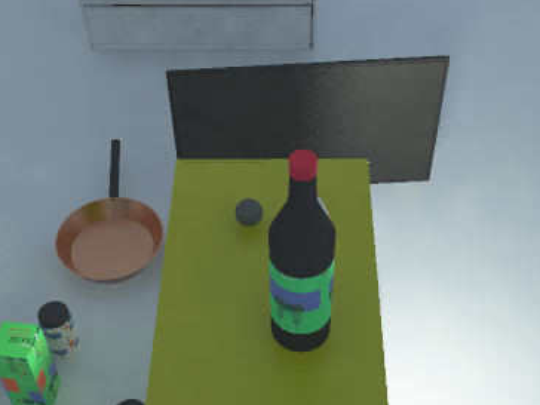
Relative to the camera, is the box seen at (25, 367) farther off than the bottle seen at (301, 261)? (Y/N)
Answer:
Y
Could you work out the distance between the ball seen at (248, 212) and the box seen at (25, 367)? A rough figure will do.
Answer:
0.6 m
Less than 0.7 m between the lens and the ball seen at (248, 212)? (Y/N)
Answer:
N
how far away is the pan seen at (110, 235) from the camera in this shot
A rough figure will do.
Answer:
2.0 m
